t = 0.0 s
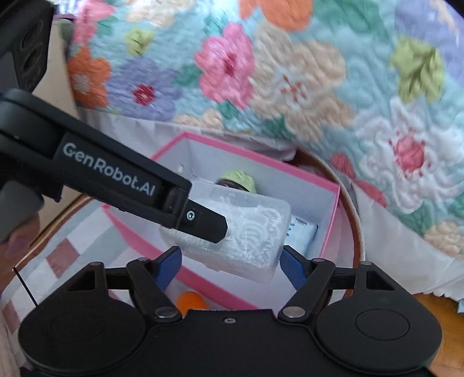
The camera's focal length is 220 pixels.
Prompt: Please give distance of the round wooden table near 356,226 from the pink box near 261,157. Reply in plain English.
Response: Straight line: 0.183 meters.

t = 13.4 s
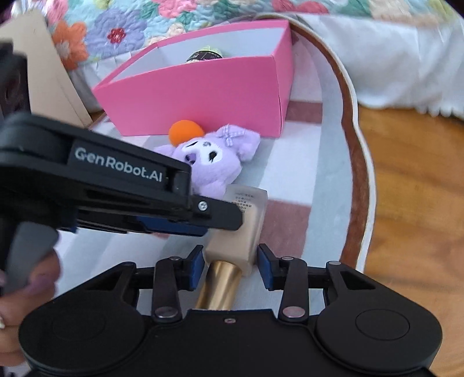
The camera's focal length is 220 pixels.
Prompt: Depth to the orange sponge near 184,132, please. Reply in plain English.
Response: Maybe 0.252 meters.

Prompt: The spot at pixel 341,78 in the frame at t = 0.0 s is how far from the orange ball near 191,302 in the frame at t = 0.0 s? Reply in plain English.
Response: approx 0.328 meters

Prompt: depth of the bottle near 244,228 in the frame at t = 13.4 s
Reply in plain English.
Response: It's 0.135 meters away.

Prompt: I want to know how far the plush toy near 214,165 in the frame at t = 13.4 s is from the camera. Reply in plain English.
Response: The plush toy near 214,165 in the frame at t = 13.4 s sits about 0.197 meters away.

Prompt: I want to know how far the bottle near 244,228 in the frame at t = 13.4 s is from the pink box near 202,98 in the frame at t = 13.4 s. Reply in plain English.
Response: Roughly 0.177 meters in a straight line.

